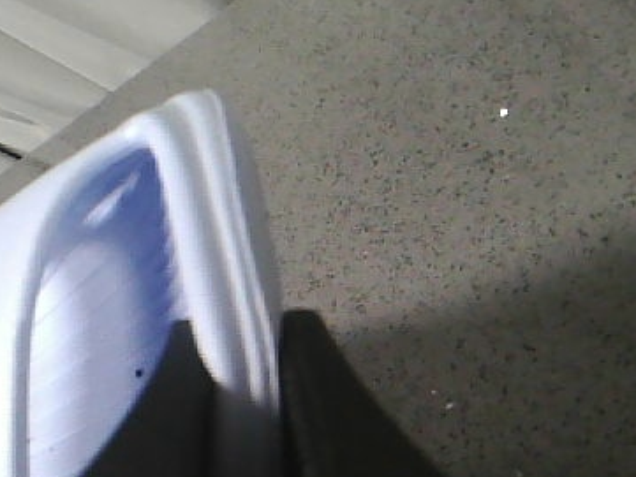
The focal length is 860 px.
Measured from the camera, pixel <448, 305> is 397 millimetres away.
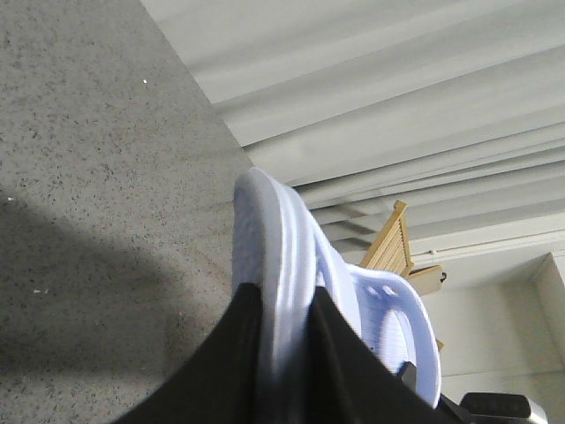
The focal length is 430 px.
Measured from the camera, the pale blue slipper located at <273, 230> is 106 millimetres away.
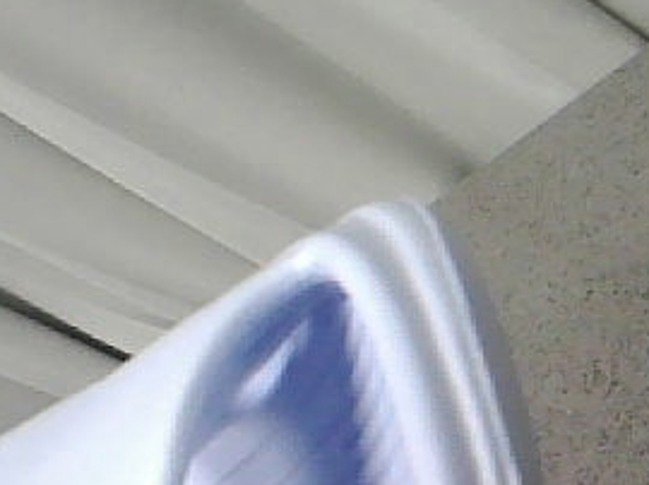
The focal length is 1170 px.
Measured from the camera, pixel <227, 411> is 165 millimetres away.
